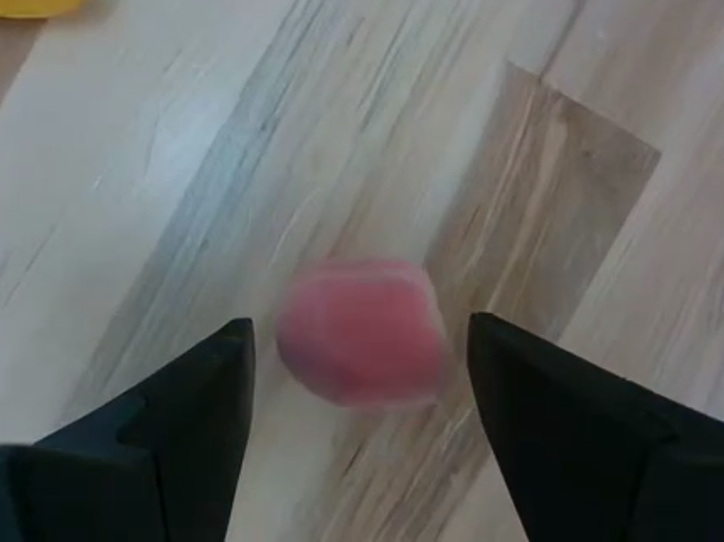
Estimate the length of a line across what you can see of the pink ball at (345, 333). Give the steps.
True span ≈ 3.2 cm
Opposite edges: (278, 333), (443, 333)
Apparent span = 443 − 278 = 165 px
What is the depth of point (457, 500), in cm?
12.3
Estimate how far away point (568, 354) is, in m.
0.085
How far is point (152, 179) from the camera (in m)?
0.119
